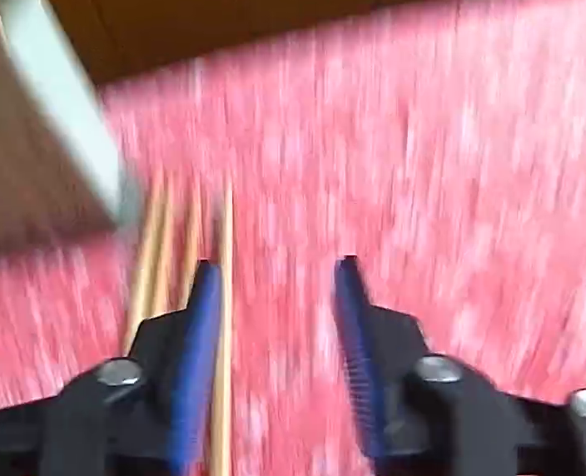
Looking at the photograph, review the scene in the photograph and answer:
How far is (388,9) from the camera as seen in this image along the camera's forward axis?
55.18 inches

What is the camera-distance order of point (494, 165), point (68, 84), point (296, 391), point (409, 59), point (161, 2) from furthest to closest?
1. point (161, 2)
2. point (409, 59)
3. point (494, 165)
4. point (68, 84)
5. point (296, 391)

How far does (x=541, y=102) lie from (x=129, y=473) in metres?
0.30

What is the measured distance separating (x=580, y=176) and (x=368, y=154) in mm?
122

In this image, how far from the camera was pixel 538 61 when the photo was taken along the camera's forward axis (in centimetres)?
30.9

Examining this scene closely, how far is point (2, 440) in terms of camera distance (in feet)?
0.22

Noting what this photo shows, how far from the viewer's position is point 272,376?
0.22 m

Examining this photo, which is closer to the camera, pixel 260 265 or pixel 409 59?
pixel 260 265

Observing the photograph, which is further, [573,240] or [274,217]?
[274,217]

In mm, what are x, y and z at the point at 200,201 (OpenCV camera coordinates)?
(-54, -21, 298)

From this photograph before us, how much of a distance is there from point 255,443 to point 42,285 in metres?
0.17

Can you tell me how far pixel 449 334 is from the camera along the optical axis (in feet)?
0.69

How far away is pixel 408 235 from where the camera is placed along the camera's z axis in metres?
0.25

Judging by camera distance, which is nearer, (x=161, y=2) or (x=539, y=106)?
(x=539, y=106)

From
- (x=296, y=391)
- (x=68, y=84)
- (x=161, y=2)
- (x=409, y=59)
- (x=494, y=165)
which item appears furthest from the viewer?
(x=161, y=2)

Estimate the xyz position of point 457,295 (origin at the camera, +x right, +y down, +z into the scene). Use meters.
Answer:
(0.073, 0.027, 0.222)

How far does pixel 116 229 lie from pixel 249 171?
8.6 cm

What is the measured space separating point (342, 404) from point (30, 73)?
19.7 centimetres

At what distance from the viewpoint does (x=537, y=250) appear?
22.4cm

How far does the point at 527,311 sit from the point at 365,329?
5.62 inches

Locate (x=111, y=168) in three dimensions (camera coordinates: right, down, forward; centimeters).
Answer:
(-10.3, -3.7, 27.9)

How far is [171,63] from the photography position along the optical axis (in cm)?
142.4

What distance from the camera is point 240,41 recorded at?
55.41 inches
